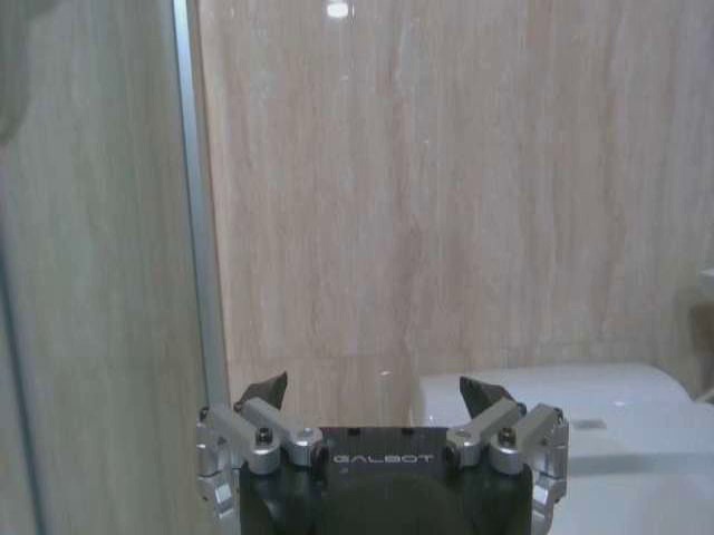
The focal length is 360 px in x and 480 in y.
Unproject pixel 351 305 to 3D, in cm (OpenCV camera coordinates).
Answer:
(-2.2, 4.8, 73.5)

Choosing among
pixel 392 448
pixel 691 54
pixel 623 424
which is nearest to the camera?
pixel 392 448

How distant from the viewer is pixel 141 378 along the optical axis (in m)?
0.72

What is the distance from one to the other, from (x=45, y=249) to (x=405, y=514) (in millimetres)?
876

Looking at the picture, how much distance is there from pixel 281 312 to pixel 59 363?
45.4cm

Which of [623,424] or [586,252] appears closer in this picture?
[623,424]

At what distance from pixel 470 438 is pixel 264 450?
76mm

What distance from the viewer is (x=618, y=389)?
0.59m

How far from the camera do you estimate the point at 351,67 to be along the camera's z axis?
0.68 meters

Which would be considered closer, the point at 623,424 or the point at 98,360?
the point at 623,424

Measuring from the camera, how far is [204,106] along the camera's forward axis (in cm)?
68.8

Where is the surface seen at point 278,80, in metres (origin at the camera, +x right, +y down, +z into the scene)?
(-0.161, -0.277, 0.688)

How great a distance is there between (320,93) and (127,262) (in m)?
0.45

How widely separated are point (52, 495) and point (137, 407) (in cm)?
24.2

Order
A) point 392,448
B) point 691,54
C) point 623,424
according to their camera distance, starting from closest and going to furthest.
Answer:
point 392,448, point 623,424, point 691,54

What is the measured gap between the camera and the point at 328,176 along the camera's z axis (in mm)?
708

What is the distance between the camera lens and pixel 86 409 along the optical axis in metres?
0.73

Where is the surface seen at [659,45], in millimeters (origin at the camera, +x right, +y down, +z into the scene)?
(555, -322, 674)

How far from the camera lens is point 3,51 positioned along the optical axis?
0.68 meters

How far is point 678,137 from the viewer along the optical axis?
2.276 ft

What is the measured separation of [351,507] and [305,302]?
0.63 meters

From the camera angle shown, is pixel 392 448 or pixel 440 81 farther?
pixel 440 81

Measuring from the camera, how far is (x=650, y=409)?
1.718 feet
